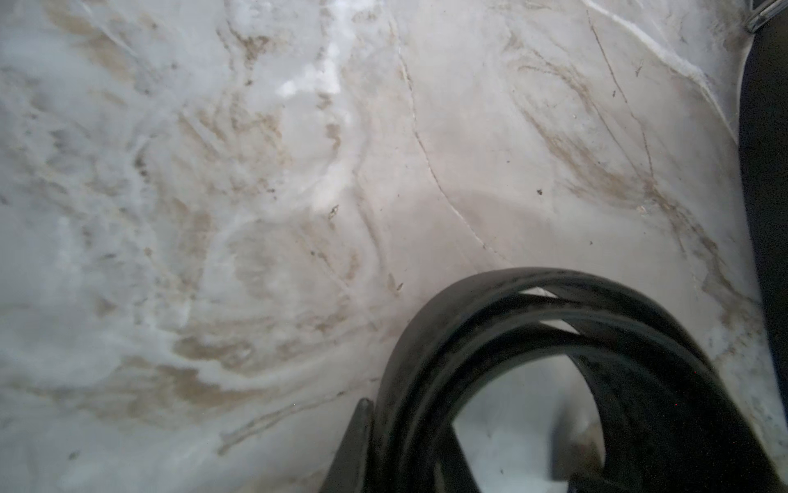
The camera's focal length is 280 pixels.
gripper line to the coiled belt located at x=652, y=422, vertical (wrist cam) = 0.004 m down
left/right shift for the coiled belt located at x=652, y=422 = 0.093 m to the right
